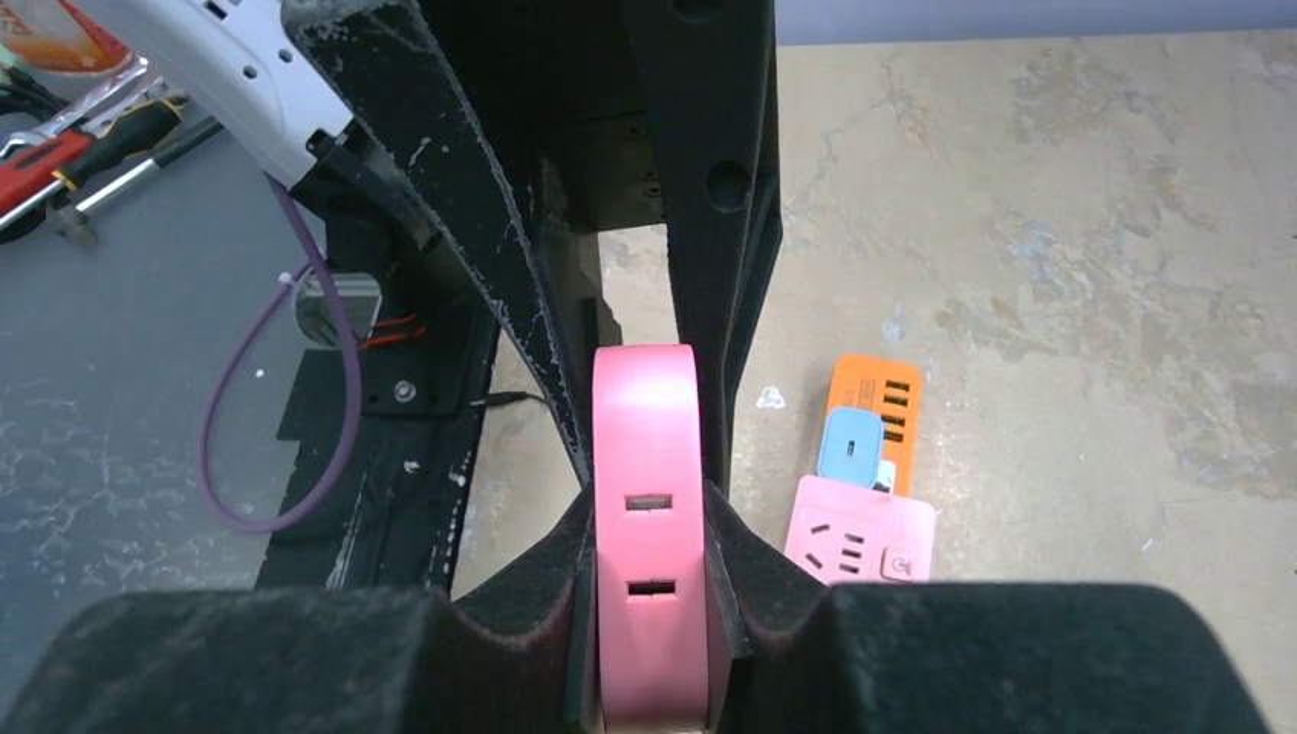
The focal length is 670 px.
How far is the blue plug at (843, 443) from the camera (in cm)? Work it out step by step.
Physical span: about 2.8 cm
Edge pixels: (821, 439), (881, 451)
Apparent span = sqrt((881 - 821)^2 + (451 - 439)^2) = 61 px
Depth = focal length * physical span / apparent span = 670 * 2.8 / 61 = 30.8 cm
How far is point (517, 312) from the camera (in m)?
0.134
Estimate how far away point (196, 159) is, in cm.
54.4
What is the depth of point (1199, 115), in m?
0.489
